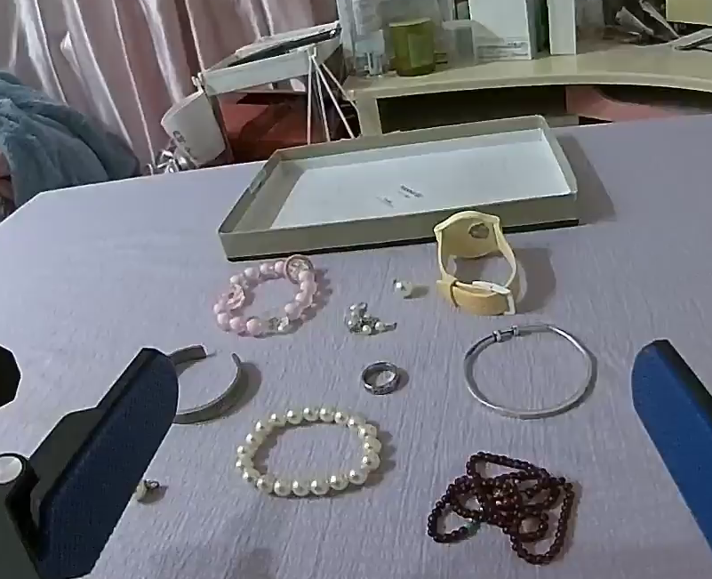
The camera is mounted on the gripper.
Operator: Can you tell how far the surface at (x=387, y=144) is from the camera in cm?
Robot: 57.6 cm
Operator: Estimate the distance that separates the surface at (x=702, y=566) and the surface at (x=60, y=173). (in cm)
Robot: 129.0 cm
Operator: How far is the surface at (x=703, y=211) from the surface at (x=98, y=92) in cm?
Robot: 141.7 cm
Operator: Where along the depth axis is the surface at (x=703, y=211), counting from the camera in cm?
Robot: 36.9 cm
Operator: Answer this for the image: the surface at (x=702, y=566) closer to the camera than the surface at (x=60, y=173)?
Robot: yes
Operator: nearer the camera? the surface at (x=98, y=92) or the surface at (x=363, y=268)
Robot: the surface at (x=363, y=268)
